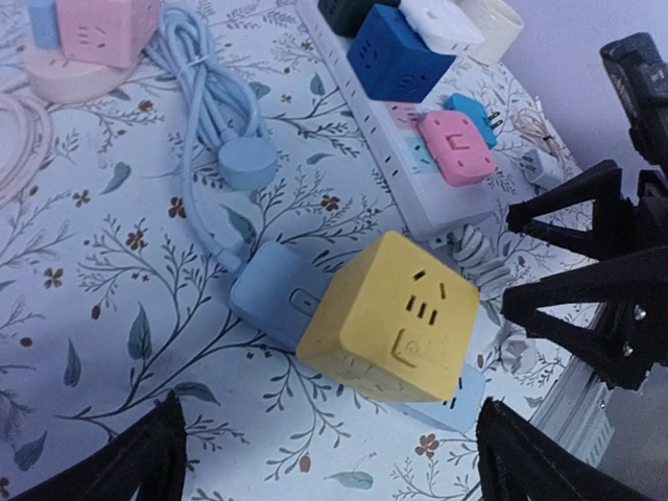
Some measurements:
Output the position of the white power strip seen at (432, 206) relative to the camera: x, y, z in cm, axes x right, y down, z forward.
(7.3, -2.8, 24.9)
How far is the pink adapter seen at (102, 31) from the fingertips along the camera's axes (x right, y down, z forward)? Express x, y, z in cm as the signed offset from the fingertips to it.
(-15.0, -19.2, 7.7)
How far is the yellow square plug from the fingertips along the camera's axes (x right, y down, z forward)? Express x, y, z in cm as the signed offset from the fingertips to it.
(2.3, -1.9, 4.3)
